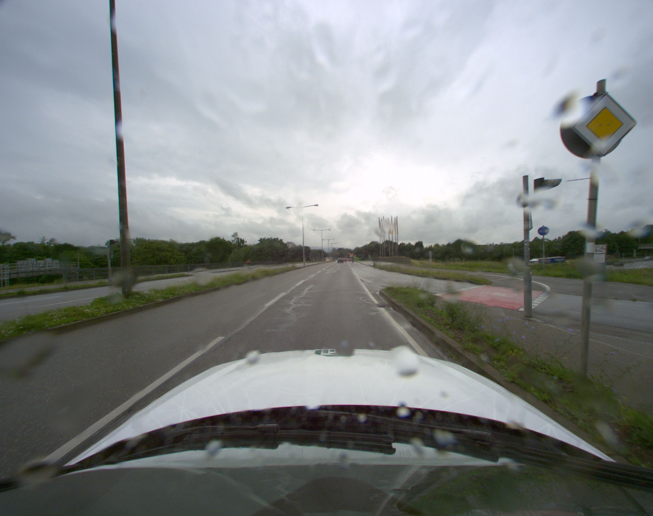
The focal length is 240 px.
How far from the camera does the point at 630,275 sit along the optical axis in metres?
13.5

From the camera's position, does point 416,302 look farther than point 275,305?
No

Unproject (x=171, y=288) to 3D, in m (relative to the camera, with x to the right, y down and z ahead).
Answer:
(-6.01, 1.17, 9.18)

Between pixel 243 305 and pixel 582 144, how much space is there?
7.83 metres

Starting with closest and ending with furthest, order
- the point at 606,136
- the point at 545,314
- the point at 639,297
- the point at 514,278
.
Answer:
the point at 606,136 < the point at 545,314 < the point at 639,297 < the point at 514,278

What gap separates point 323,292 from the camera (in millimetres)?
10465

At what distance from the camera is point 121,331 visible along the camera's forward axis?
16.7 ft

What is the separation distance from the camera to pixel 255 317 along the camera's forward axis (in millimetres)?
6119

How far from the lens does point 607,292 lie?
10.4 m

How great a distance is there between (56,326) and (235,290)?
21.0 feet

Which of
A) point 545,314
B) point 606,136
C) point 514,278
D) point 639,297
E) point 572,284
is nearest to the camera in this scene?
point 606,136

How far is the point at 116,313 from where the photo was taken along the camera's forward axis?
6.38 metres

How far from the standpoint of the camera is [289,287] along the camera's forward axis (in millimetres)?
12502

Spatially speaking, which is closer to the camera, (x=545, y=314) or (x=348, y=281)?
(x=545, y=314)

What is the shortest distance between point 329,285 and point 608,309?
1025 cm

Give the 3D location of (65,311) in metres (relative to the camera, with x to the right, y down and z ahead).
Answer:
(-6.55, 1.33, 6.01)

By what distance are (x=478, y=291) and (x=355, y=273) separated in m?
12.4

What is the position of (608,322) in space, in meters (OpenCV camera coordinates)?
(6.62, 1.55, 5.83)

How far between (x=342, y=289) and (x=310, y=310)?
4381 mm

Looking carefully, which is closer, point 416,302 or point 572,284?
point 416,302

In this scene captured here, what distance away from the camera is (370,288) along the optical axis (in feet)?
37.6

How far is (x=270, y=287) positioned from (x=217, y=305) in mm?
4670

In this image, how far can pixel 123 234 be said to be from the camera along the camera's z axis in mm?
7590
